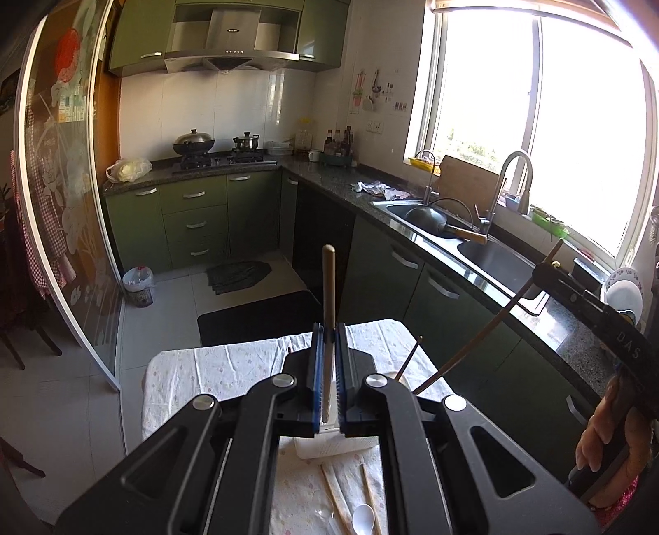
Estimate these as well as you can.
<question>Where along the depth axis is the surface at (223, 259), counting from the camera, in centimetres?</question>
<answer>185.2 cm</answer>
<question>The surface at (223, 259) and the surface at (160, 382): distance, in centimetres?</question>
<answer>158.3 cm</answer>
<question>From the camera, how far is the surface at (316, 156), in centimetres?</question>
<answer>183.0 cm</answer>
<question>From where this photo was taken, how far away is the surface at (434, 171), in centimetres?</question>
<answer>128.6 cm</answer>
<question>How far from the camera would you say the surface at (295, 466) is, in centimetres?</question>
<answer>29.9 cm</answer>
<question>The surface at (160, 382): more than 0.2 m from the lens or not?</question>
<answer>Yes</answer>
